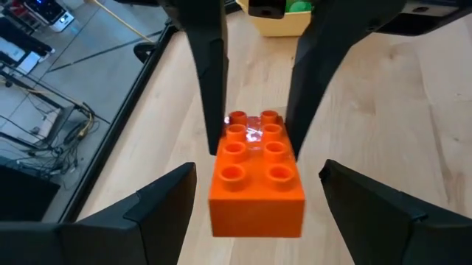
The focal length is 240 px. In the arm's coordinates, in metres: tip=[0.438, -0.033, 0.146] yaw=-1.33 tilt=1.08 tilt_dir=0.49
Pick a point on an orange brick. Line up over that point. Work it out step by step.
Orange brick: pixel (256, 199)
Where the gripper would land: (260, 176)
Gap right in the image ≈ 0.003 m
Gap up in the image ≈ -0.018 m
Image right, in the arm's axes = (cos(yaw), sin(yaw)) = (cos(-1.33), sin(-1.33)) = (0.238, -0.971)
Image up, in the arm's axes = (-sin(yaw), cos(yaw)) = (0.971, 0.238)
Move = gap right × image right + gap up × image up = 0.003 × (0.238, -0.971) + (-0.018) × (0.971, 0.238) = (-0.017, -0.007) m
New position = tip + move = (0.438, -0.033) + (-0.017, -0.007) = (0.421, -0.040) m
Distance to move = √((-0.017)² + (-0.007)²) = 0.018 m
Lined up to begin with (within 0.02 m)? 0.018 < 0.02, so yes
